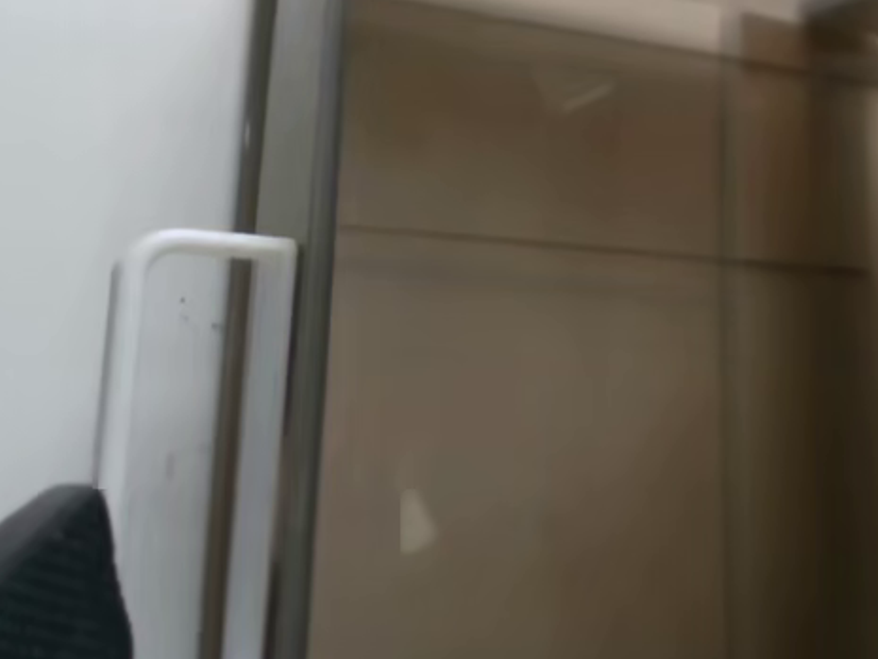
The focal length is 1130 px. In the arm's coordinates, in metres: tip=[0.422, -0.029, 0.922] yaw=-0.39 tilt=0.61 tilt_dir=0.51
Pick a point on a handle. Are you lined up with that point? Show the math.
Handle: pixel (174, 386)
Where the gripper would land if it went straight down: (298, 420)
Offset right in the picture ≈ -0.015 m
Offset up in the picture ≈ 0.003 m
Picture right, in the arm's axes = (cos(yaw), sin(yaw)) = (cos(-0.39), sin(-0.39)) = (0.925, -0.380)
Picture up, in the arm's axes = (-sin(yaw), cos(yaw)) = (0.380, 0.925)
Move = offset right × picture right + offset up × picture up = -0.015 × (0.925, -0.380) + 0.003 × (0.380, 0.925) = (-0.013, 0.008) m
New position = tip + move = (0.422, -0.029) + (-0.013, 0.008) = (0.409, -0.021) m
Length of the move = √((-0.013)² + 0.008²) = 0.015 m
Lined up (within 0.02 m)? 0.015 < 0.02, so yes
